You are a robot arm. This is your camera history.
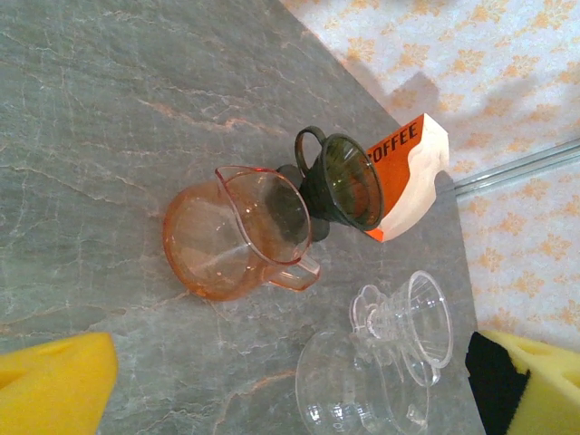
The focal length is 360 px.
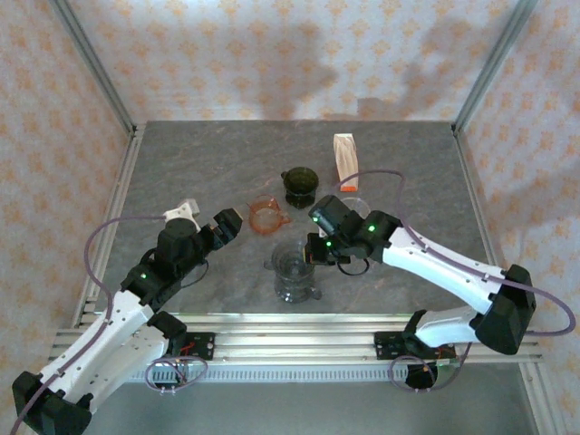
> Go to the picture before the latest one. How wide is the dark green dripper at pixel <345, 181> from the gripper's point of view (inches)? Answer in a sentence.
Side to side, the width of the dark green dripper at pixel <345, 181> is about 4.0 inches.
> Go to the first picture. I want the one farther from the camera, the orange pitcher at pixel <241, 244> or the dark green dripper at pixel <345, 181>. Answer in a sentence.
Of the orange pitcher at pixel <241, 244> and the dark green dripper at pixel <345, 181>, the one with the larger depth is the dark green dripper.
